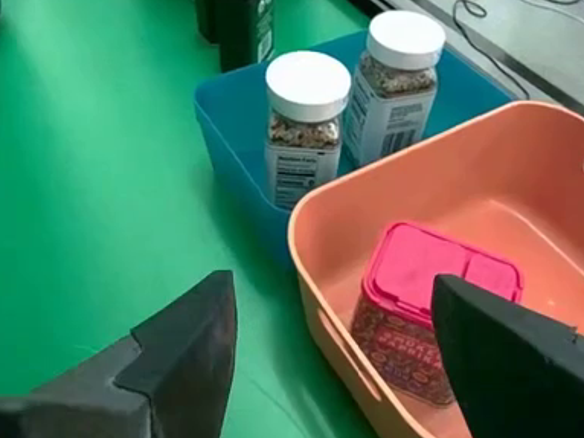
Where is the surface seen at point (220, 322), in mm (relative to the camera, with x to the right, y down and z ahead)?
(-13, 19, 91)

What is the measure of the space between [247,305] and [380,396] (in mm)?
116

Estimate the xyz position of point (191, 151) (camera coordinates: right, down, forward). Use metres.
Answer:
(-0.077, -0.051, 0.379)

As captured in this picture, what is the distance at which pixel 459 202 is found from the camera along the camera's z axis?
0.337 meters

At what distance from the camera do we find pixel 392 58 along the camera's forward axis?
28.5 cm

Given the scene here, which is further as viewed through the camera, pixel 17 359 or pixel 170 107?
pixel 170 107

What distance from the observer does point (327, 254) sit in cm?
29.0

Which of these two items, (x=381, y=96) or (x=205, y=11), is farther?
(x=205, y=11)

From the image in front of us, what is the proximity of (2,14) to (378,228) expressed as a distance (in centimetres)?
43.1

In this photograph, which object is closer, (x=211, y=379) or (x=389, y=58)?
(x=211, y=379)

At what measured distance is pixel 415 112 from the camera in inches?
12.49

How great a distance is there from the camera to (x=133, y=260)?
31.7 centimetres

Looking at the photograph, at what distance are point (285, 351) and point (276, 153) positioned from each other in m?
0.113

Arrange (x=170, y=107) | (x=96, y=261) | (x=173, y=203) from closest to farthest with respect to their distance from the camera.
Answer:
(x=96, y=261), (x=173, y=203), (x=170, y=107)

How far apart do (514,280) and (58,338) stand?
0.244 metres

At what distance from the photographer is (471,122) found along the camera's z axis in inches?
11.19

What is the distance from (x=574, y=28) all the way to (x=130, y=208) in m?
2.405

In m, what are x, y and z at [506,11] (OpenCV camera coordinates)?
(0.973, -0.939, 2.205)

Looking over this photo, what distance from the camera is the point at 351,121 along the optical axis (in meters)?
0.353

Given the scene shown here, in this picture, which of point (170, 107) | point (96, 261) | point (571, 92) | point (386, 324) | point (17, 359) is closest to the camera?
point (386, 324)

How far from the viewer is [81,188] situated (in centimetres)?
35.1

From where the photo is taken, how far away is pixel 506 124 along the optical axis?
0.996ft

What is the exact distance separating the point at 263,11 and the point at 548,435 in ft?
1.264
